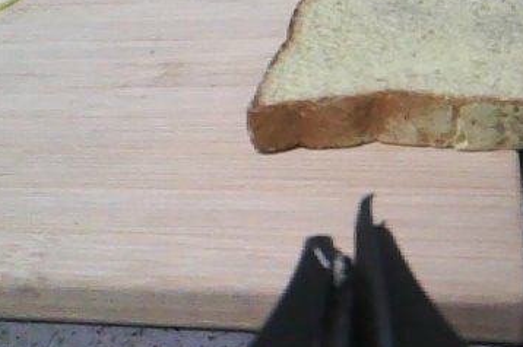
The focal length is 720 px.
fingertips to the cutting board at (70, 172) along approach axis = 126 mm
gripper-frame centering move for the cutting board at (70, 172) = 96 mm left; 44 mm down
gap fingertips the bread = 150 mm
